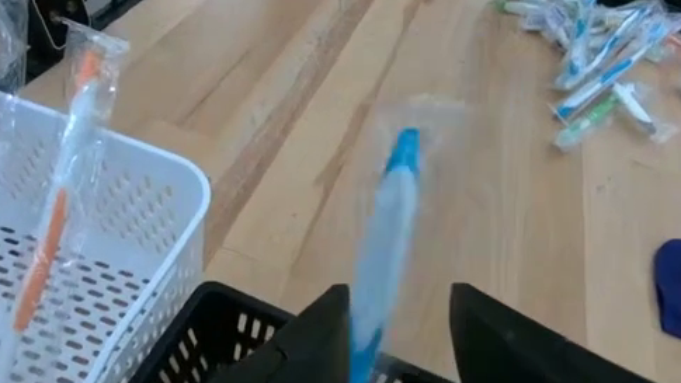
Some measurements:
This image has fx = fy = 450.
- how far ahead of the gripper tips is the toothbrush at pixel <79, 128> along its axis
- 0.092 m
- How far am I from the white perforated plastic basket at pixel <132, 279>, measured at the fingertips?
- 0.192 m
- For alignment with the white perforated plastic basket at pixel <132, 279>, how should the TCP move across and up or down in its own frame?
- Left 0.132 m and down 0.060 m
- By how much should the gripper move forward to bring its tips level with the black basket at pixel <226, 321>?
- 0.081 m
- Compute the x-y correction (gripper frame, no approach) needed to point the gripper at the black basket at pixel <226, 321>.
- Left 0.069 m and down 0.059 m
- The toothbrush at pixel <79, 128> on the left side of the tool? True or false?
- True
